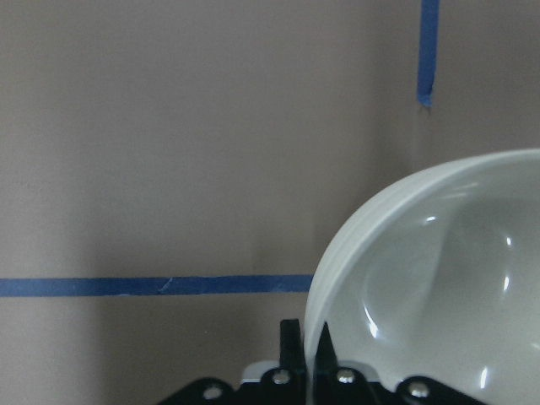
From the look of it, pixel 422,218 is 0.195 metres from the camera.
Pixel 122,302 has a depth from the camera of 0.205 metres.
Measured in 3D, the distance from pixel 297,155 to pixel 19,43 is 0.146 metres.
A straight line from pixel 508,249 to pixel 122,302 would be 0.201 metres long.
